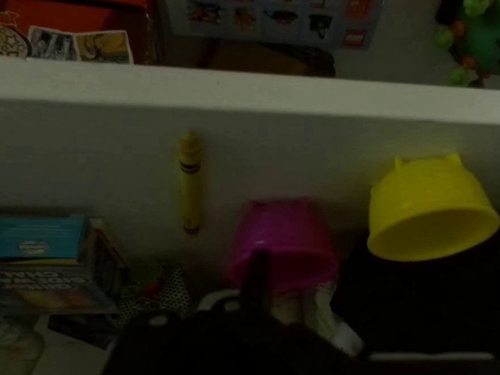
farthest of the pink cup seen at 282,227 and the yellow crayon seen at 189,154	pink cup
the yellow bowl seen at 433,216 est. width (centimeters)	5.4
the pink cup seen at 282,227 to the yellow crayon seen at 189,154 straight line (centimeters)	6.3
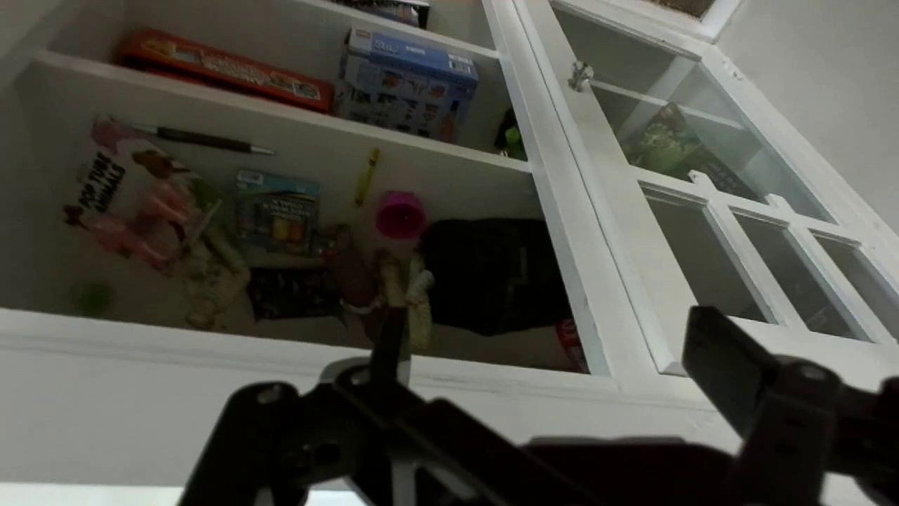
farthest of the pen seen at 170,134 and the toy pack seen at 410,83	toy pack
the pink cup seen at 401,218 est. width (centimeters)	5.9
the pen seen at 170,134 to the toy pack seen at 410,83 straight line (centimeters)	36.1
